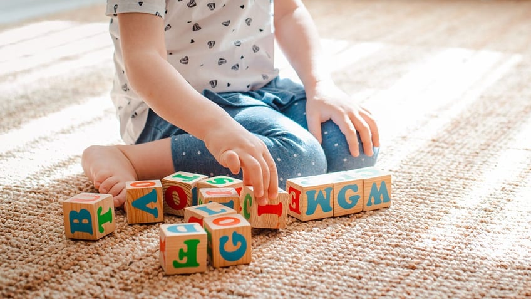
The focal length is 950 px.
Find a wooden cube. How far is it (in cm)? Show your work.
Location: (228, 240)
Edges: (223, 215), (233, 264)
Size in pixels = √((233 - 223)² + (264 - 215)²) = 50 px
Actual size ≈ 5.2 cm
Distance from the camera = focal length × actual size / size in pixels = 950 × 5.2 / 50 = 98.8 cm
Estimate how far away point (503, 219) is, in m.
1.111
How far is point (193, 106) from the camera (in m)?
1.052
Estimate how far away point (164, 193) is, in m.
1.126
